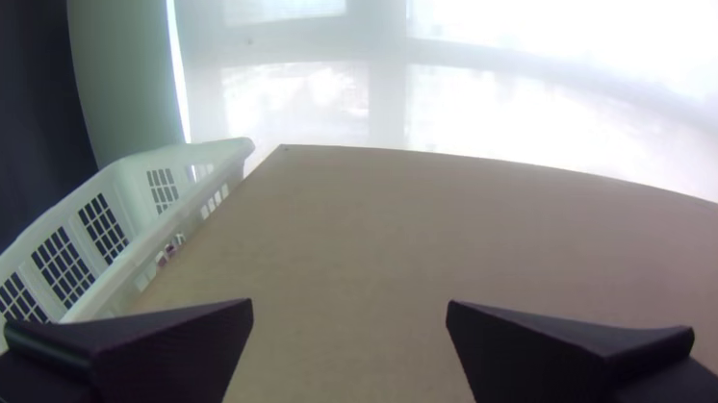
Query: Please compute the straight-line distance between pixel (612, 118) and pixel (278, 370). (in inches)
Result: I'd say 33.8 inches.
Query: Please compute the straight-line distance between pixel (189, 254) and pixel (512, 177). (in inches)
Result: I'd say 18.1 inches.
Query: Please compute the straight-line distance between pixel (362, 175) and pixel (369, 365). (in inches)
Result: I'd say 12.1 inches.
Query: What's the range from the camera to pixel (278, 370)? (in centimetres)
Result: Roughly 20.8 centimetres from the viewpoint.
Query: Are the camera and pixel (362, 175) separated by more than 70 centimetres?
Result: No.
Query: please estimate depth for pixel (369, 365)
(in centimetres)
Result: Close to 21.4 centimetres.
